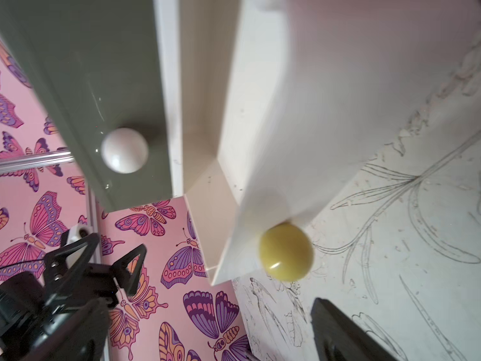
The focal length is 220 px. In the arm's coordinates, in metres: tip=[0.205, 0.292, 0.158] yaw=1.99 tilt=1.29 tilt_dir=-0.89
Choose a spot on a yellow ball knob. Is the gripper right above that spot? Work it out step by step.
Yellow ball knob: at (286, 250)
Going straight down, the gripper lands at: (457, 232)
Offset right in the picture ≈ -0.012 m
Offset up in the picture ≈ 0.011 m (measured in the arm's xy plane; from this camera angle, the point appears below the landing spot)
Picture right, in the arm's axes = (cos(yaw), sin(yaw)) = (cos(1.99), sin(1.99)) = (-0.407, 0.913)
Picture up, in the arm's axes = (-sin(yaw), cos(yaw)) = (-0.913, -0.407)
Move = offset right * picture right + offset up * picture up = -0.012 * (-0.407, 0.913) + 0.011 * (-0.913, -0.407) = (-0.005, -0.015) m
New position = tip + move = (0.205, 0.292) + (-0.005, -0.015) = (0.200, 0.277) m
Distance to move = sqrt((-0.005)^2 + (-0.015)^2) = 0.016 m
Lined up (within 0.02 m)? 0.016 < 0.02, so yes
